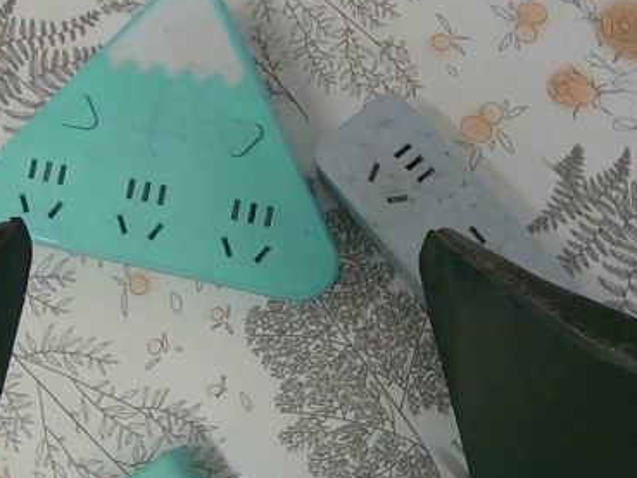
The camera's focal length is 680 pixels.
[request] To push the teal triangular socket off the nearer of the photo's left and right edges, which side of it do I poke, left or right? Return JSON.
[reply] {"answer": "right"}
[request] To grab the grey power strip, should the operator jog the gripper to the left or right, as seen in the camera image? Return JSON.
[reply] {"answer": "right"}
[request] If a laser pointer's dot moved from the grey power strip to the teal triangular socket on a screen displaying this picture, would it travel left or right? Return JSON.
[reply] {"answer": "left"}
